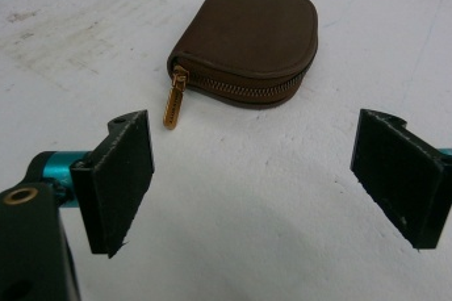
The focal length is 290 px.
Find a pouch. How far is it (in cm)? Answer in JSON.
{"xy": [250, 41], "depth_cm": 17.5}
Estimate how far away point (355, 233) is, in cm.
13.4
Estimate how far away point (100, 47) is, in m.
0.210
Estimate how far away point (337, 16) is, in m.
0.251
